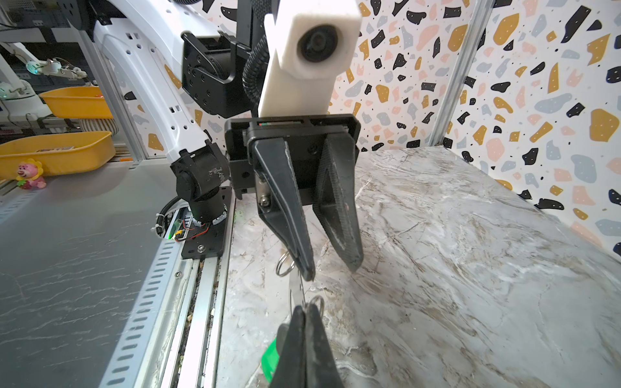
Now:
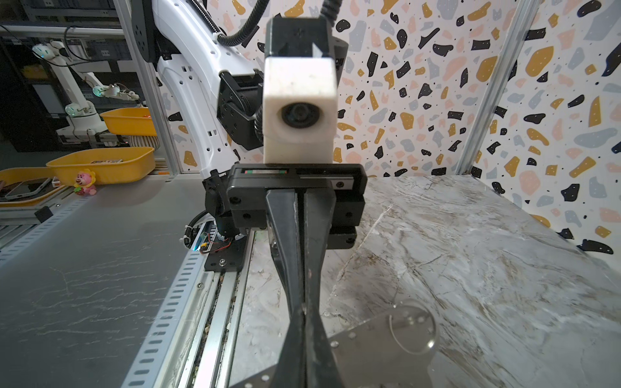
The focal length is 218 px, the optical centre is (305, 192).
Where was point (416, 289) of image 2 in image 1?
[396, 256]
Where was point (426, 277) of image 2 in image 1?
[405, 244]
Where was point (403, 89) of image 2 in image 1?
[378, 60]
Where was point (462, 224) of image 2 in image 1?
[436, 193]
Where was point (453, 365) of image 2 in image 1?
[432, 322]
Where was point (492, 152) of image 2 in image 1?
[462, 122]
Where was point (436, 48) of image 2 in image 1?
[409, 16]
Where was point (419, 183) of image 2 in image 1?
[395, 156]
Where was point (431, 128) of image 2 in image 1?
[405, 100]
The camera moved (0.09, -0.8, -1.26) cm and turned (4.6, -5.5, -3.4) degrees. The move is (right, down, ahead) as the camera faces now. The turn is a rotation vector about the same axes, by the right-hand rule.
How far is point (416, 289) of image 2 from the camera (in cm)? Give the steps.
Same point in image 1: (396, 256)
Lens distortion: small, but non-square pixels can throw off triangulation
Depth ~ 38.3 cm
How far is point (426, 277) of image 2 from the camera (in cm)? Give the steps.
Same point in image 1: (405, 244)
Lens distortion: small
Corrected for the turn = (405, 244) rotated by (-4.6, 5.5, 3.4) degrees = (430, 273)
Shift in x = 430 - 426 = 4 px, too small to triangulate
Depth ~ 40.4 cm
